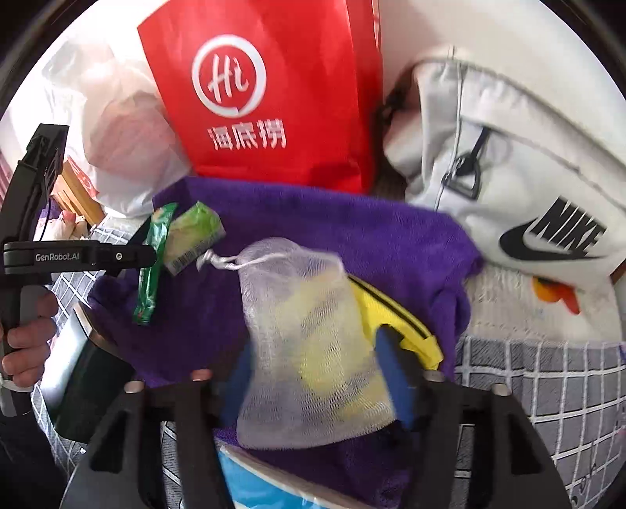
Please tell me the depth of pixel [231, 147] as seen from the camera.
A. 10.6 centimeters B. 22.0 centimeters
B

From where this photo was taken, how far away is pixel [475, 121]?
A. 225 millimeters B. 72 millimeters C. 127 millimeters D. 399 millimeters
C

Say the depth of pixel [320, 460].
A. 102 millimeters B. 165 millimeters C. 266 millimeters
A

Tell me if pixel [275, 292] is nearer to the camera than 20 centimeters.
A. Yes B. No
A

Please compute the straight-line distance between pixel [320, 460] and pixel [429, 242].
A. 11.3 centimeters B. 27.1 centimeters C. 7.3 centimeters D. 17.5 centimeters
D

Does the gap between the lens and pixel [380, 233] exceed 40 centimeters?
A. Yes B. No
B

